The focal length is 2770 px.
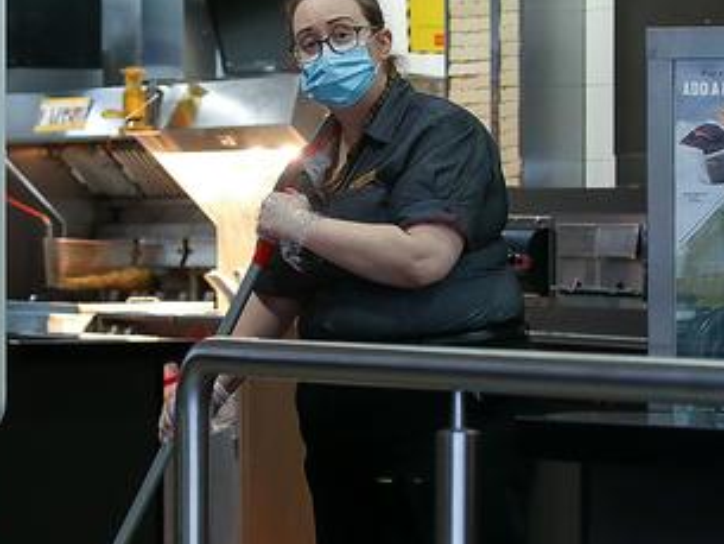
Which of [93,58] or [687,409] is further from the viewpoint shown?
[93,58]

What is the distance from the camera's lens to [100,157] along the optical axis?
12.0m

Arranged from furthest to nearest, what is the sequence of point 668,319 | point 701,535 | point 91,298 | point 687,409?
point 91,298 → point 668,319 → point 687,409 → point 701,535

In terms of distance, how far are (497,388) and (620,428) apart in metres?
0.26

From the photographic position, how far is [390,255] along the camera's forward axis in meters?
4.58

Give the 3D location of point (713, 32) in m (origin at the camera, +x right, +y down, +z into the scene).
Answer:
(0.60, -0.41, 4.76)

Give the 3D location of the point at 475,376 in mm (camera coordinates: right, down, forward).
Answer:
(127, 116, 3093)

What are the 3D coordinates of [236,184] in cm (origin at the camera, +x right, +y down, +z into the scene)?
(-44, -31, 971)

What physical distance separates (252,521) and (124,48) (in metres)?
5.05

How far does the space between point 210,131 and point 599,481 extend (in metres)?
6.99

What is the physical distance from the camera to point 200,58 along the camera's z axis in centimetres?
1230

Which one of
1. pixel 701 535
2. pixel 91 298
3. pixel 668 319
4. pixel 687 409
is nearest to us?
pixel 701 535

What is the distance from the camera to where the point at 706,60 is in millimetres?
4773

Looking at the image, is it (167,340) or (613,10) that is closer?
(167,340)

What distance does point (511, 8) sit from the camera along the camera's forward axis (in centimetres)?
975

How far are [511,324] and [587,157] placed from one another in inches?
202

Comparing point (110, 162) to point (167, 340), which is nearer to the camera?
point (167, 340)

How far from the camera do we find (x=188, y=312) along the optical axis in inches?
355

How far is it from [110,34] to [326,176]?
26.0 feet

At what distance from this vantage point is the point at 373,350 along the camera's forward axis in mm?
3269

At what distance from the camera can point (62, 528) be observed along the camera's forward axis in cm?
664

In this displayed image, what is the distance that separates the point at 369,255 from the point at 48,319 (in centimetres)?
499

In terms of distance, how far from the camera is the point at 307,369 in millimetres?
3327
